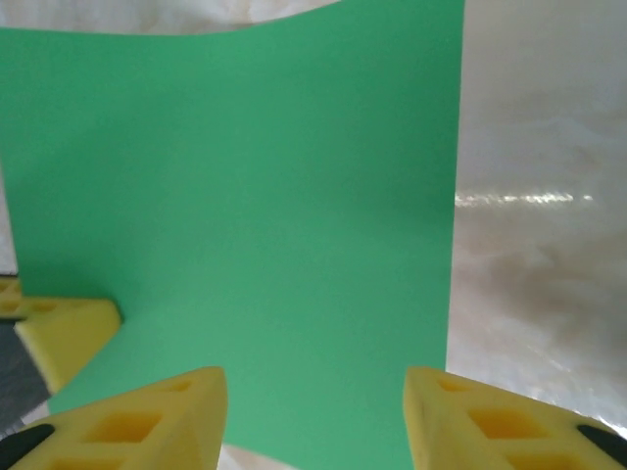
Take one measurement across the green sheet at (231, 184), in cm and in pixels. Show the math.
True size ≈ 19.3 cm
Edge pixels: (231, 33), (231, 442)
Size in the image = 442 - 33 = 409 px
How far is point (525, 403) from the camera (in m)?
0.07
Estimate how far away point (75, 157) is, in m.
0.18
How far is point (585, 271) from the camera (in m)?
0.10
